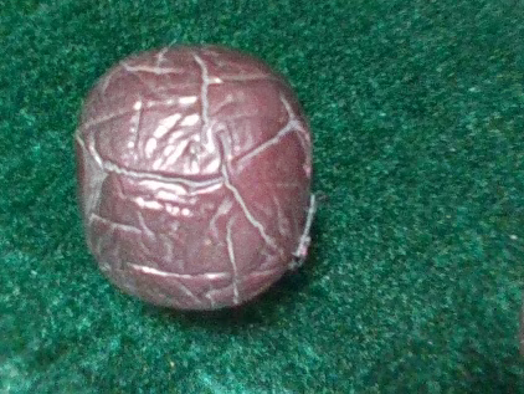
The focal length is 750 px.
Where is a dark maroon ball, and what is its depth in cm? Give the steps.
Pixel: (195, 142)
Edges: (187, 48), (203, 308)
Span in the image = sqrt((203 - 187)^2 + (308 - 48)^2) = 260 px
Physical span: about 5.5 cm
Distance from the camera = focal length * physical span / span in the image = 750 * 5.5 / 260 = 15.9 cm
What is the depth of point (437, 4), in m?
0.21
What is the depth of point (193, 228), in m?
0.15
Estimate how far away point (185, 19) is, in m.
0.21
